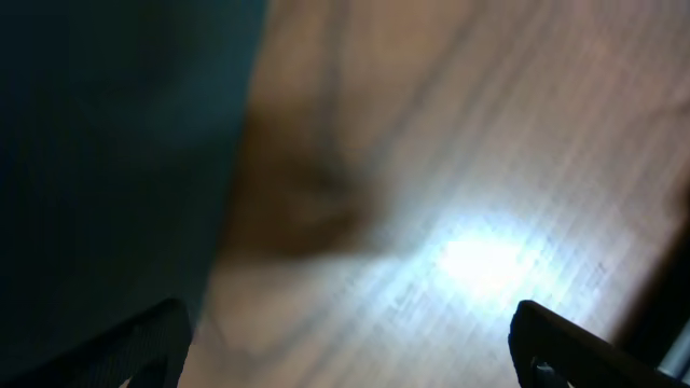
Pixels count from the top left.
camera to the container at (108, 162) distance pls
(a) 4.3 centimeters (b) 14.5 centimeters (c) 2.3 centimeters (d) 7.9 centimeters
b

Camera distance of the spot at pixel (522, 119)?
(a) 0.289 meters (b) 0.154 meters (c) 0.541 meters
b

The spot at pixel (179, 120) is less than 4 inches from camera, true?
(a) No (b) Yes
a

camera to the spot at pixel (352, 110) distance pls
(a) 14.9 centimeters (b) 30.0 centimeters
a

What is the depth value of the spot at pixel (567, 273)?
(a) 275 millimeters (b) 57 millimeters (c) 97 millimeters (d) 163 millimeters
d

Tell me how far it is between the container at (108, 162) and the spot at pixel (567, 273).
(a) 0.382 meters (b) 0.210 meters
b

